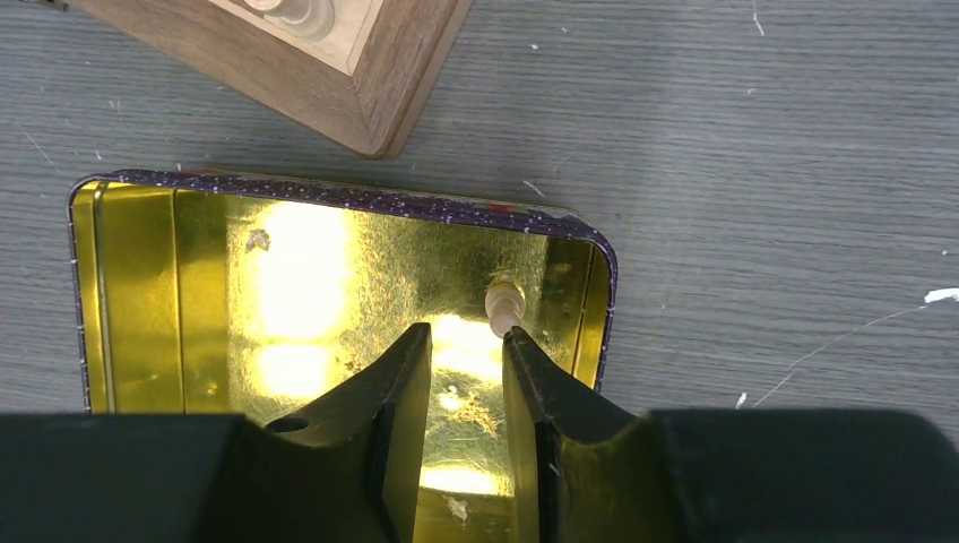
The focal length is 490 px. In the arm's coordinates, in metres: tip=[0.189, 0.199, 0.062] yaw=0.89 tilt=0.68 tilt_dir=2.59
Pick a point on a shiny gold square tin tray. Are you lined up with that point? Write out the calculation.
Shiny gold square tin tray: at (258, 279)
Spot straight below the gripper: (478, 297)
Gap right in the picture ~ -0.092 m
Gap up in the picture ~ 0.005 m
Picture right, in the arm's axes = (cos(yaw), sin(yaw)) = (cos(0.89), sin(0.89)) = (0.629, 0.777)
Picture up, in the arm's axes = (-sin(yaw), cos(yaw)) = (-0.777, 0.629)
Move = gap right * picture right + gap up * picture up = -0.092 * (0.629, 0.777) + 0.005 * (-0.777, 0.629) = (-0.062, -0.068) m
Target = tip + move = (0.189, 0.199) + (-0.062, -0.068) = (0.127, 0.131) m
Length of the move = sqrt((-0.062)**2 + (-0.068)**2) = 0.092 m
Lined up (within 0.02 m)? 0.092 >= 0.02, so no
